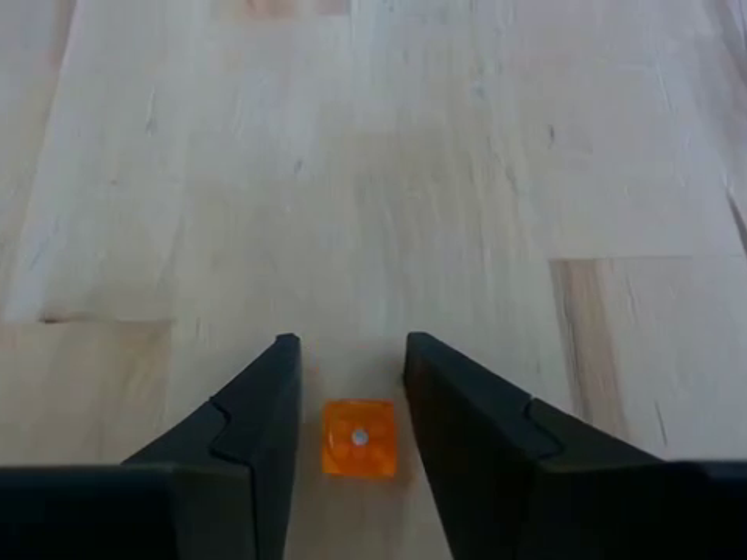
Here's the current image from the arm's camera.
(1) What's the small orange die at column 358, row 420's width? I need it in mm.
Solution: Somewhere near 13 mm.
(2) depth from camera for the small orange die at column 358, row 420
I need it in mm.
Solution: Close to 93 mm.
